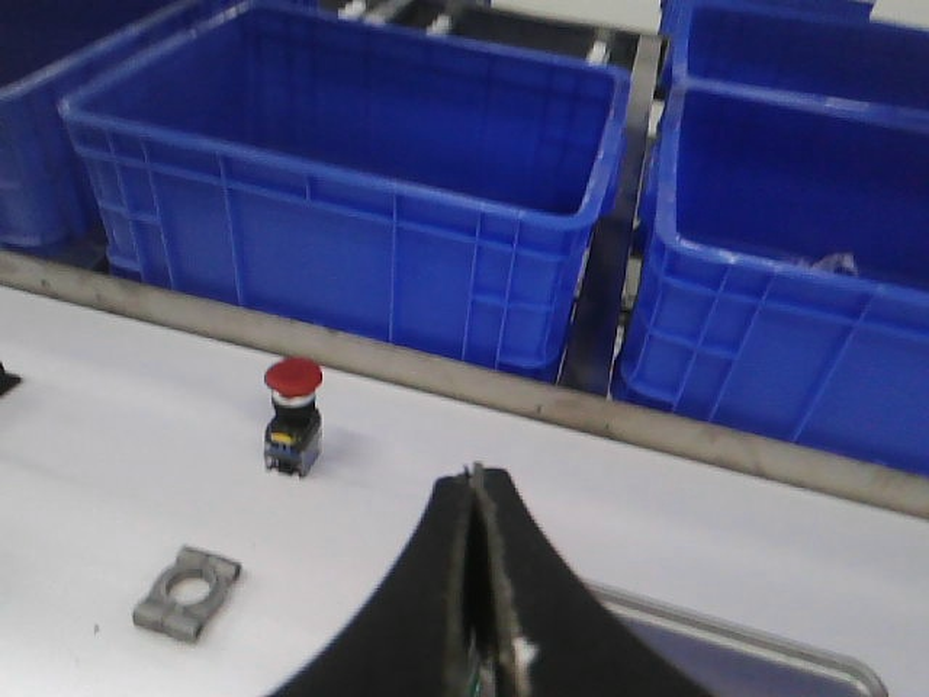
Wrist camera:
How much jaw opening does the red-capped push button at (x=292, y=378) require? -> 3.7 centimetres
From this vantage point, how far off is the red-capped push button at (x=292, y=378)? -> 48.2 centimetres
